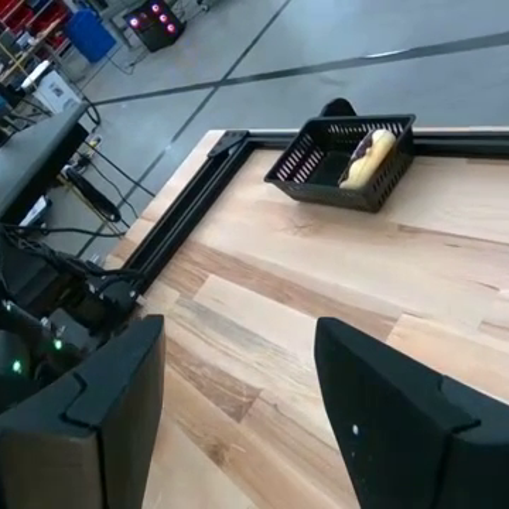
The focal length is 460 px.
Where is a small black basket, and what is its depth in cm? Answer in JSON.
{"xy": [313, 163], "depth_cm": 62.0}
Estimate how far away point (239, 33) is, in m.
3.926
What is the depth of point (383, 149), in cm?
47.9
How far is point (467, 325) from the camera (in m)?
0.379
